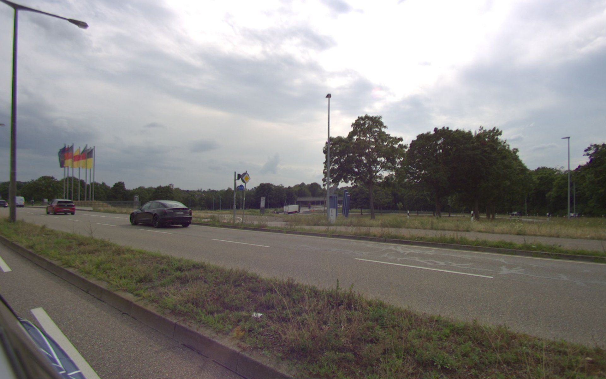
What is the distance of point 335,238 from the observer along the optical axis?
42.5 feet

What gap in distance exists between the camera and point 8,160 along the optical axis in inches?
552

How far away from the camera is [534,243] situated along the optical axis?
9499 millimetres

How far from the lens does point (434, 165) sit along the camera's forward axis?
114ft

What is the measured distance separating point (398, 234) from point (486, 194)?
41832 millimetres

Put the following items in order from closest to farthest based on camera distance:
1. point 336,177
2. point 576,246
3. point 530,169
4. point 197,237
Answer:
point 576,246, point 197,237, point 336,177, point 530,169

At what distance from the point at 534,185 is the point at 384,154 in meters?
37.6

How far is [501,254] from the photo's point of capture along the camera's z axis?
30.0ft

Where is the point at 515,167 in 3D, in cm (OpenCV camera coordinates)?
(2890, -275, 4186)

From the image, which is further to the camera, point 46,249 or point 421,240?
point 421,240

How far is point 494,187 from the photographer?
45.4 meters

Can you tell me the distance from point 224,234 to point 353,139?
25.7m

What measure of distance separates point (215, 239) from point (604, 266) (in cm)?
1121

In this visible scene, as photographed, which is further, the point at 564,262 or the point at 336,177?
the point at 336,177

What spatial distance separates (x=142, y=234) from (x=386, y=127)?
2708cm

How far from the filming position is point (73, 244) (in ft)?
26.8

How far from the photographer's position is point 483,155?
3418 centimetres

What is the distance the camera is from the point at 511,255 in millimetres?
9202

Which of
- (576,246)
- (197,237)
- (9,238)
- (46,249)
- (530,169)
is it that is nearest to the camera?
(46,249)

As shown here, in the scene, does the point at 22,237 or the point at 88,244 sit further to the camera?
the point at 22,237

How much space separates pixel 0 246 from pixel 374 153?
30.7m

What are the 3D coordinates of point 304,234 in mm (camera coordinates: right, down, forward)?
(287, 1990, 14072)

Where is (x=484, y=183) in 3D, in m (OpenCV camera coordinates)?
(24.18, -0.55, 40.94)
